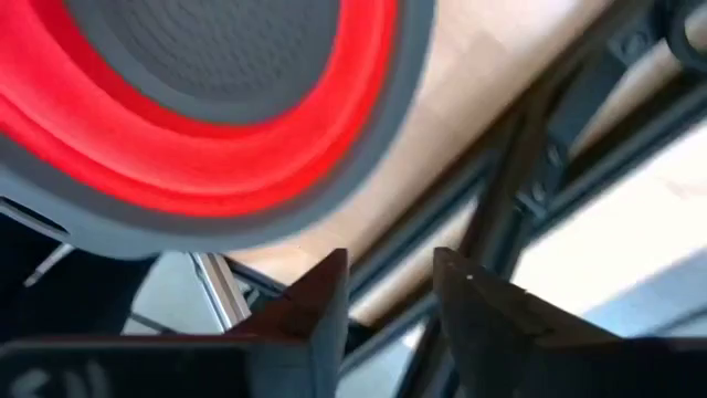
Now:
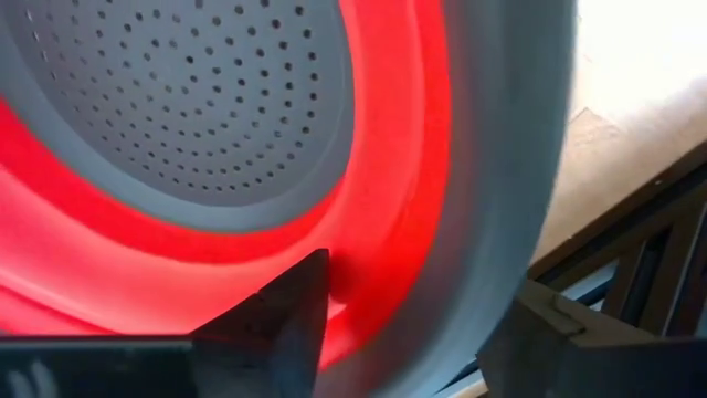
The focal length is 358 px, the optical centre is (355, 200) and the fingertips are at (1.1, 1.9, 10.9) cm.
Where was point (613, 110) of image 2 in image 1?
[500, 23]
